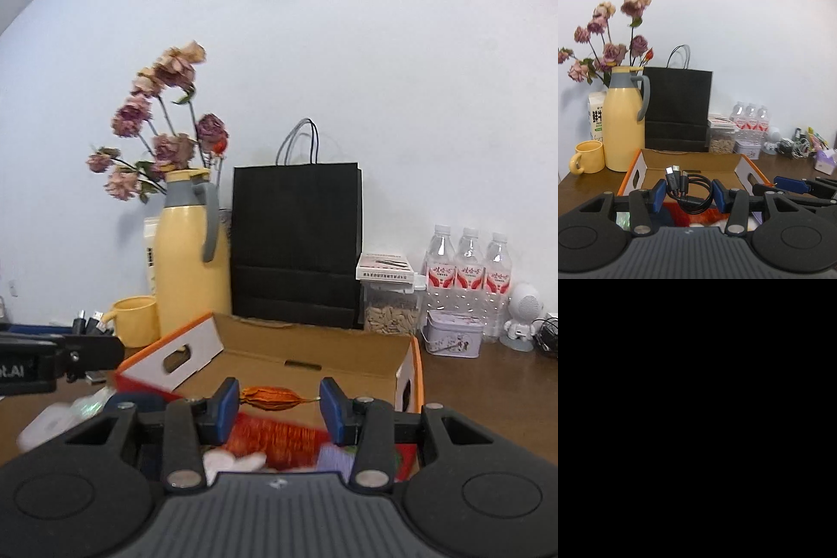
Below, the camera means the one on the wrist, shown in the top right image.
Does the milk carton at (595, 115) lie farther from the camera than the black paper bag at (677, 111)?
no
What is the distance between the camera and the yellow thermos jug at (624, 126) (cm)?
41.4
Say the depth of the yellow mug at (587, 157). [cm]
39.1
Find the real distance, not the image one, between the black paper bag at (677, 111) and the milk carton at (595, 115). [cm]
29.6
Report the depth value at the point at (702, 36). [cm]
58.9
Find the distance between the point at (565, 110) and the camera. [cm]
58.5
